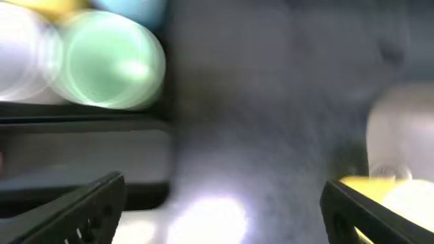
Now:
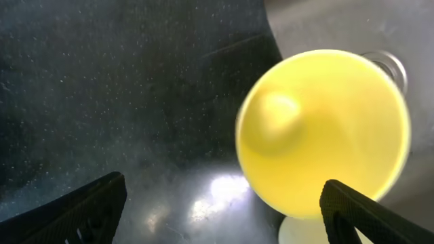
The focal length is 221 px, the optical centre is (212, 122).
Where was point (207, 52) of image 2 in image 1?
[328, 137]
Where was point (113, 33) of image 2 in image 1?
[275, 105]
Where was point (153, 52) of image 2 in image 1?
[295, 125]
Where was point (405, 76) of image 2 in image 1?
out of view
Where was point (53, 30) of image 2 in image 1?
[239, 90]
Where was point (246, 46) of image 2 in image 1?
[352, 141]
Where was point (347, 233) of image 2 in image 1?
on the gripper
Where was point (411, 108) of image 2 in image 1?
out of view
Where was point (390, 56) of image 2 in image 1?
out of view
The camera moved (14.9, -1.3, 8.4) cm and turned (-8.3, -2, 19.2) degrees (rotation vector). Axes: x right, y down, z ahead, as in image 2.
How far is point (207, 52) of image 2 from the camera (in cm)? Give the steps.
Match in image 1: (328, 137)
Lens distortion: small
Corrected for the turn = (328, 137) rotated by (8.3, 2, -19.2) degrees = (333, 64)
Shift in x = 333 - 207 = 126 px
Pixels from centre = 333 - 212 = 121 px
Depth = (focal length * move right - pixels from centre * move ahead) / shift = (221 * 14.9 - 121 * 8.4) / 126 = (3292.9 - 1016.4) / 126 = 2276.5 / 126 = 18.1 cm
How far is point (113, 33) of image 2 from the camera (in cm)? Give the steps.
Match in image 1: (275, 105)
Lens distortion: small
Corrected for the turn = (275, 105) rotated by (8.3, 2, -19.2) degrees = (270, 50)
Shift in x = 270 - 113 = 157 px
Pixels from centre = 270 - 212 = 58 px
Depth = (focal length * move right - pixels from centre * move ahead) / shift = (221 * 14.9 - 58 * 8.4) / 157 = (3292.9 - 487.2) / 157 = 2805.7 / 157 = 17.9 cm
